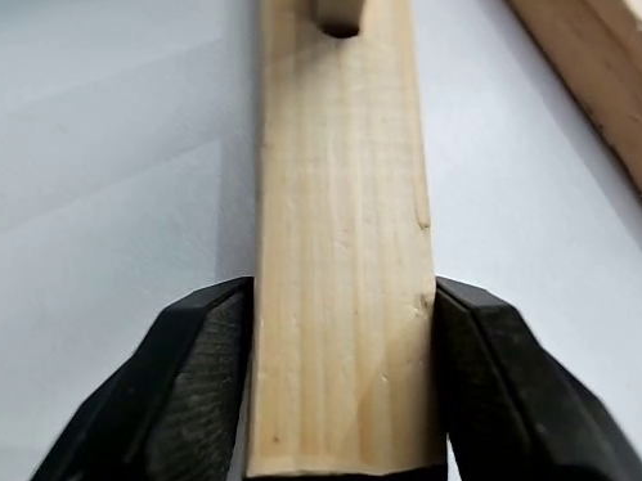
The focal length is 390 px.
Judging by eye, the point at [261, 230] is 8.8 centimeters from the camera.
The distance from the point at [261, 230] to the point at [336, 302] is 2.4 centimeters.
The point at [274, 435] and the point at [297, 104] sit about 7.5 centimeters from each other.
The point at [384, 149] appears at a camera distance of 9.6 centimeters.
The distance between the lens and the point at [274, 435] is 7.2 centimeters.
The z-distance from the camera to the point at [336, 302] is 8.2 centimeters.
The z-distance from the camera to the point at [297, 104] is 9.8 centimeters.
